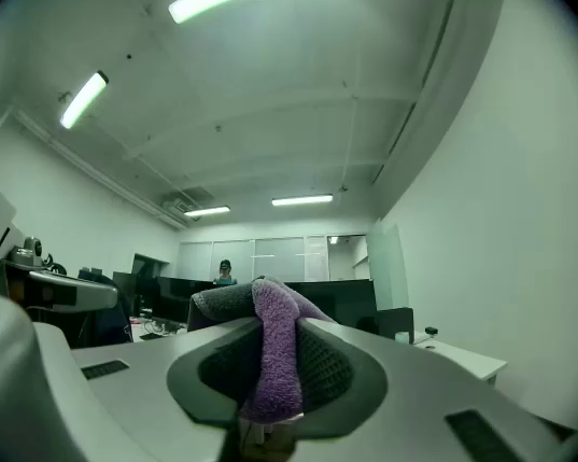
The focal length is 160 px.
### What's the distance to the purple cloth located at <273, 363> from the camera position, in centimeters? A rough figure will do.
I'd estimate 9 cm.

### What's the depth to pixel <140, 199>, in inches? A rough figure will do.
About 126 in from the camera.

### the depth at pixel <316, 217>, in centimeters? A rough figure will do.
I'd say 423 cm.

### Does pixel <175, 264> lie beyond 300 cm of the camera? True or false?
True

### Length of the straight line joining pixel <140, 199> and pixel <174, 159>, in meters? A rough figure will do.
About 1.45 m.

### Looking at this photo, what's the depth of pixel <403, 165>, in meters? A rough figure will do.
I'd say 2.68 m.

